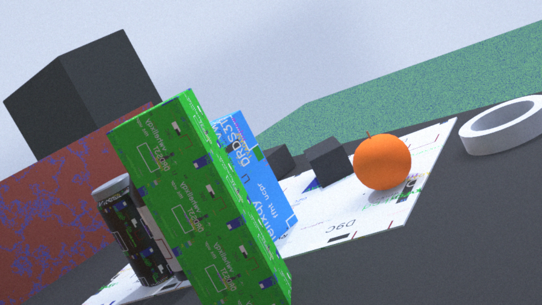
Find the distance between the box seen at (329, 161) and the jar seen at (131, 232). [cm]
28.9 centimetres
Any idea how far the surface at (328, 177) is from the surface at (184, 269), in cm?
36.6 centimetres
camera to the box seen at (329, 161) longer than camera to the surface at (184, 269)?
Yes
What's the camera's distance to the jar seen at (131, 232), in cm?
84.3 centimetres
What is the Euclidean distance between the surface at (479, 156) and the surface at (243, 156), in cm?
27.7 centimetres
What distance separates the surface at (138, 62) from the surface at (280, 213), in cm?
193.2 centimetres
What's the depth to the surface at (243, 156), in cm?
78.6 centimetres
